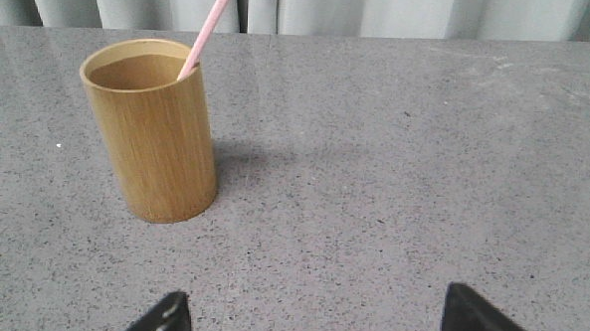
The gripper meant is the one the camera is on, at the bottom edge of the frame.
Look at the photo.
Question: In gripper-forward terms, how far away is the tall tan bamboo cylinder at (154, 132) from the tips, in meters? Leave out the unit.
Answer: 0.241

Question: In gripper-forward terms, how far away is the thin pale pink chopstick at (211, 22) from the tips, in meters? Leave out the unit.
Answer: 0.254

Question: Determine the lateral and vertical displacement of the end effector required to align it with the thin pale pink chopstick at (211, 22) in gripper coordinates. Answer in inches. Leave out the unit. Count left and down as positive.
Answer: (3.0, -2.4)

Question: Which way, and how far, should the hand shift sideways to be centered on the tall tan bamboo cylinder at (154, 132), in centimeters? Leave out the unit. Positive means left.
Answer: 11.8

